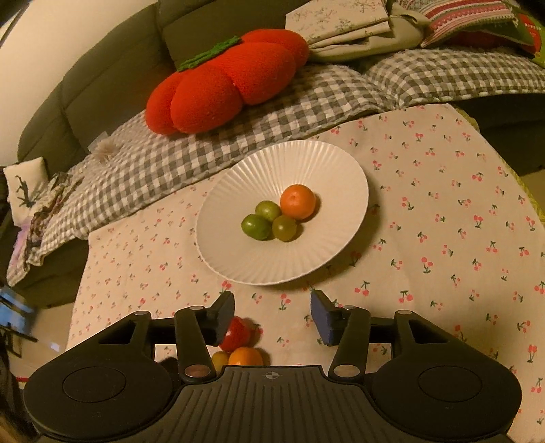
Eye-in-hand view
[request] Please compute the straight-line distance between the surface at column 65, row 273 and the surface at column 110, row 96. Answer in metres. Tell me briefly.
[reply] Just about 0.70 m.
[request] is the surface at column 110, row 96 closer than 0.6 m to the camera
(yes/no)
[reply] No
[request] How far does the surface at column 65, row 273 lie from the point of view of this shot (metres)? Tell me briefly.
[reply] About 0.68 m from the camera.
